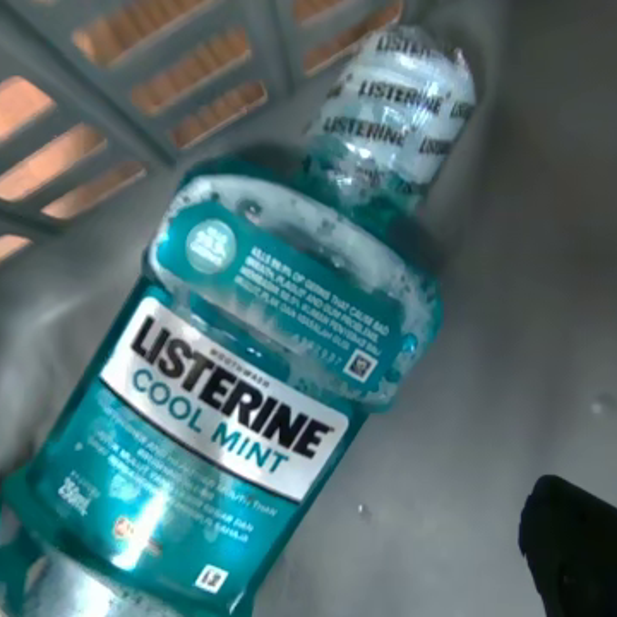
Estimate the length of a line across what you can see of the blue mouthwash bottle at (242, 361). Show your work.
Physical span ~ 14.5 cm
Edges: (103, 580), (441, 51)
Span in the image = sqrt((441 - 103)**2 + (580 - 51)**2) = 628 px
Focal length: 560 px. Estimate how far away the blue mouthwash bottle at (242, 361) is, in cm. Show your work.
Distance = focal length * physical span / span in the image = 560 * 14.5 / 628 = 12.9 cm
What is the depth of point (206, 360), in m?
0.128
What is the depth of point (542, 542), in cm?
8.9
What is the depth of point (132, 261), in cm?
15.8
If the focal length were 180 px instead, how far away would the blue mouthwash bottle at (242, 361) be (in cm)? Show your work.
Distance = focal length * physical span / span in the image = 180 * 14.5 / 628 = 4.2 cm
